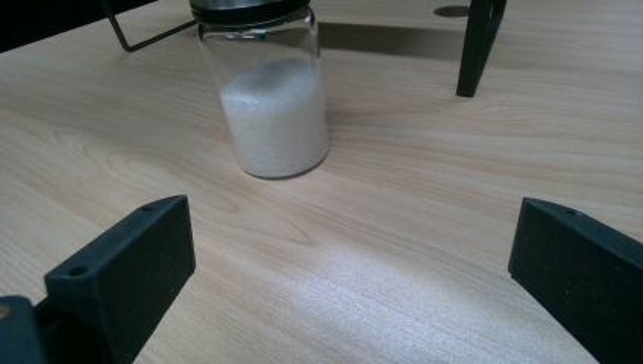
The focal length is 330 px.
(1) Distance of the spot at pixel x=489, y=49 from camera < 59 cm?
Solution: yes
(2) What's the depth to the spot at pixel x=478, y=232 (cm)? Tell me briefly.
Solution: Somewhere near 15.2 cm.
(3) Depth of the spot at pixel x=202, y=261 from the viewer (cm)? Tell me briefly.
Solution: 15.4 cm.
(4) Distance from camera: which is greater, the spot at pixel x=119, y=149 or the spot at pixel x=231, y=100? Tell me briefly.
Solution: Looks like the spot at pixel x=119, y=149.
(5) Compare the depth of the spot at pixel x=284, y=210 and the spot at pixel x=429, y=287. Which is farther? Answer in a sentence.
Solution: My answer is the spot at pixel x=284, y=210.
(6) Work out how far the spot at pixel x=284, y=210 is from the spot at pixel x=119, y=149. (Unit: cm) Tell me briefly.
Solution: About 14.3 cm, straight-line.
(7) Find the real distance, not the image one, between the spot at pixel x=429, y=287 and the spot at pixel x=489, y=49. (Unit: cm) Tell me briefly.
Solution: About 25.0 cm apart.
